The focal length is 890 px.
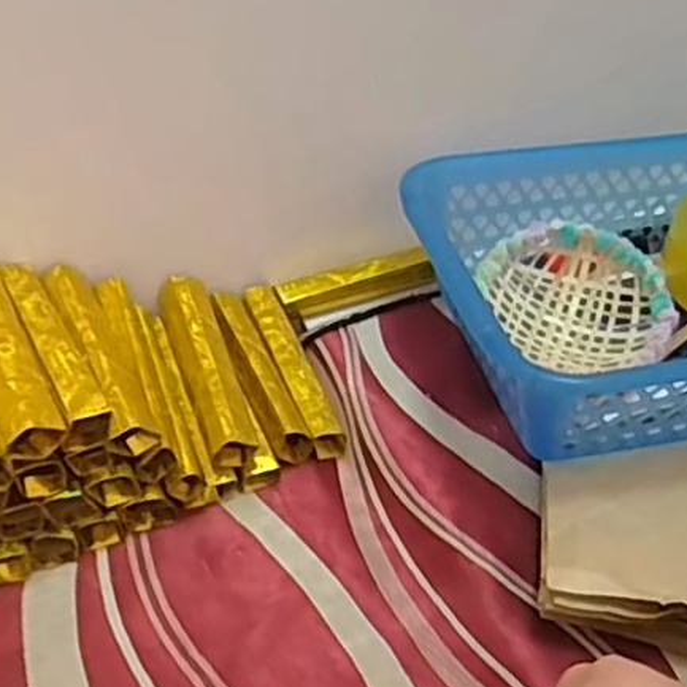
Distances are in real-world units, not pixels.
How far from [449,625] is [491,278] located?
0.758 feet

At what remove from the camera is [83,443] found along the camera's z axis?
17.05 inches

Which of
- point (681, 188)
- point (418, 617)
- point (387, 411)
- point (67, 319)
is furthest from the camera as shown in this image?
point (681, 188)

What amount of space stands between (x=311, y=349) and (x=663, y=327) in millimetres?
216

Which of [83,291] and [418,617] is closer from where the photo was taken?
[418,617]

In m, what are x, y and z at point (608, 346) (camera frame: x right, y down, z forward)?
(0.165, 0.003, 0.546)

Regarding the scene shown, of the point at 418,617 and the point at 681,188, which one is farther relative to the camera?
the point at 681,188

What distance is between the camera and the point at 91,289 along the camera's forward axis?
523 mm

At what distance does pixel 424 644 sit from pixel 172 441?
16.3cm

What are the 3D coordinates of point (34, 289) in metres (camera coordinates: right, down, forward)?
(-0.163, -0.027, 0.490)

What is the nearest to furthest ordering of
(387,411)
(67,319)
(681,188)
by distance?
(67,319), (387,411), (681,188)

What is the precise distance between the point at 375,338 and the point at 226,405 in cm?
12.5

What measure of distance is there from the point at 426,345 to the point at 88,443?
9.01 inches

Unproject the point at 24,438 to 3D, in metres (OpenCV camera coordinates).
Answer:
(-0.143, 0.044, 0.411)

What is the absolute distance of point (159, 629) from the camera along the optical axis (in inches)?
16.69

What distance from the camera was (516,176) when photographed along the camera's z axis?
0.596m

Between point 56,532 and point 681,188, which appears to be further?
point 681,188

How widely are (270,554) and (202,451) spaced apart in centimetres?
7.2

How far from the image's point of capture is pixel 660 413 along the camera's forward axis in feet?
1.500

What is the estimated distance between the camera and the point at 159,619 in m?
0.428

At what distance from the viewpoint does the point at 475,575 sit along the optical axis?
43.3 centimetres

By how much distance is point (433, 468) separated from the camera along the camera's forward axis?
1.621ft

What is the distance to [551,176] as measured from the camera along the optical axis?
1.970 feet
